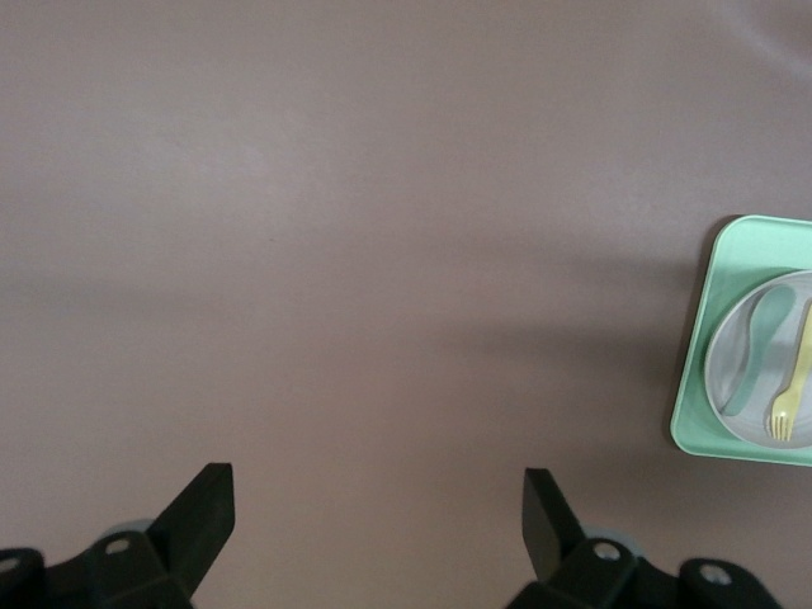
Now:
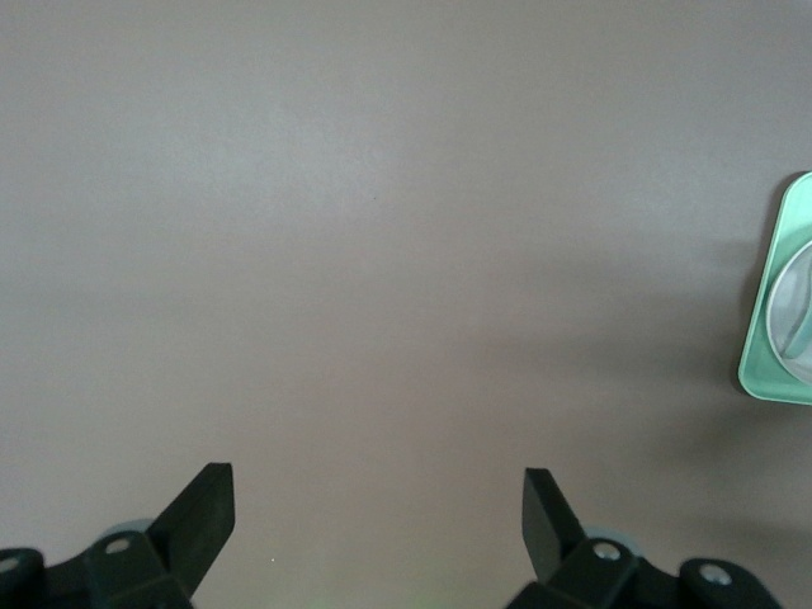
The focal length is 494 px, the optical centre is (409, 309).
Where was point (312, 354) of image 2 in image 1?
[206, 415]
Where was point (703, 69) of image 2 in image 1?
[630, 103]
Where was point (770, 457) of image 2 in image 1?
[705, 513]
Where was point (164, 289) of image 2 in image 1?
[27, 345]
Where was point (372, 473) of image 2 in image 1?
[279, 544]
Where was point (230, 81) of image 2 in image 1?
[95, 105]
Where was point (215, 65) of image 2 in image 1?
[75, 85]
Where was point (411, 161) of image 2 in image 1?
[311, 200]
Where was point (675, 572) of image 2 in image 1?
on the gripper
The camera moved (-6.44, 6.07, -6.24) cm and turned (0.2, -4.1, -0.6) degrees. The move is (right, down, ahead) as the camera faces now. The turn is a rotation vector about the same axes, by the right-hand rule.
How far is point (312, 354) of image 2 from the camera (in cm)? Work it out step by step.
Same point in image 1: (206, 415)
Lens distortion: small
Without the rotation = (206, 415) rotated by (-0.2, 4.1, 0.6) degrees = (245, 412)
Shift in x = 245 − 312 = -67 px
Pixels from centre = 245 − 409 = -164 px
Depth = (focal length × move right − pixels from centre × move ahead) ÷ shift = (494 × (-6.44) − (-164) × (-6.24)) ÷ (-67) = (-3181.36 − 1023.36) ÷ (-67) = -4204.72 ÷ (-67) = 62.8 cm
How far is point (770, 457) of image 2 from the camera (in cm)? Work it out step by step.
Same point in image 1: (705, 513)
Lens distortion: small
Without the rotation = (705, 513) rotated by (-0.2, 4.1, 0.6) degrees = (753, 528)
Shift in y = 528 − 457 = 71 px
Pixels from centre = 528 − 309 = 219 px
Depth = (focal length × move down − pixels from centre × move ahead) ÷ shift = (494 × 6.07 − 219 × (-6.24)) ÷ 71 = (2998.58 − (-1366.56)) ÷ 71 = 4365.14 ÷ 71 = 61.5 cm
